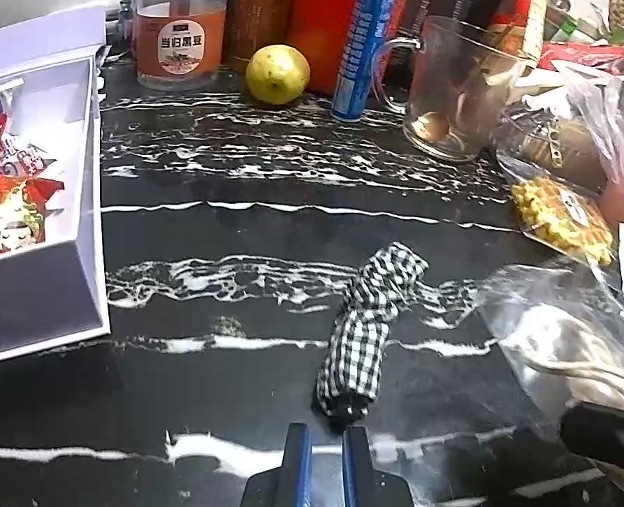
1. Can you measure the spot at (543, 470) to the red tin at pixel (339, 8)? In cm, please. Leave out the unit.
37
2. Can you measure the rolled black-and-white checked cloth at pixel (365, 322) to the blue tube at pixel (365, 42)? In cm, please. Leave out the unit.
24
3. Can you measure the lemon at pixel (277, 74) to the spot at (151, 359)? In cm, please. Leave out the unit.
25
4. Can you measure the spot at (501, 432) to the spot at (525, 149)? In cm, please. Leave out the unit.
26
